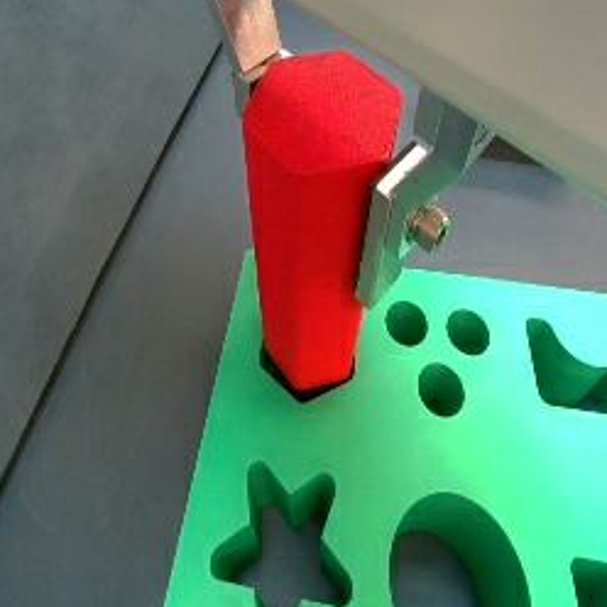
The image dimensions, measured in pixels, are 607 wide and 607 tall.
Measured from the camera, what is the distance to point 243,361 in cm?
19.5

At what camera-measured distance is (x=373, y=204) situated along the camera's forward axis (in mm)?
113

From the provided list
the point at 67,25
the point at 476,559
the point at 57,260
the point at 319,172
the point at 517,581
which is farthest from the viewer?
the point at 67,25

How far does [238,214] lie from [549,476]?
244 millimetres

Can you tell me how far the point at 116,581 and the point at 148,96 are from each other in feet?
0.962

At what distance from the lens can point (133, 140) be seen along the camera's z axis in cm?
32.2

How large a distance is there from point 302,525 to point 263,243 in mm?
118

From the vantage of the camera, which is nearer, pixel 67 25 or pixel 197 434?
pixel 197 434

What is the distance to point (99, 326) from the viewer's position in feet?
0.867

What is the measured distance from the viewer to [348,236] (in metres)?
0.125

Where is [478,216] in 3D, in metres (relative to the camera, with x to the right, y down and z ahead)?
(0.140, -0.052, 0.310)

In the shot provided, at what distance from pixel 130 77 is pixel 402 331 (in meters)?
0.285

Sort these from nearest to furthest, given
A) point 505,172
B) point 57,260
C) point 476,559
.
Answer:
point 476,559 → point 57,260 → point 505,172

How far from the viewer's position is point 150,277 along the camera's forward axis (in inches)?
11.18

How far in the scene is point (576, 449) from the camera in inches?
6.82

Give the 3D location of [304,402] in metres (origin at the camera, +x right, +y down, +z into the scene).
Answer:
(0.001, 0.039, 0.201)

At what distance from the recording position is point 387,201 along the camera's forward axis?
0.353ft

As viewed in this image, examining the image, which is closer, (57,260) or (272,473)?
(272,473)

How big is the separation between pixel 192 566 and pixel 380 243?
0.120 metres

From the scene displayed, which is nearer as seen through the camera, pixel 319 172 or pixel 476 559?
pixel 319 172

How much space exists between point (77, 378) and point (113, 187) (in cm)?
11.9

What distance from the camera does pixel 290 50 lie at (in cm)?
43.7

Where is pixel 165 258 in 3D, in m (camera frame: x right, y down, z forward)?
(-0.107, -0.026, 0.293)
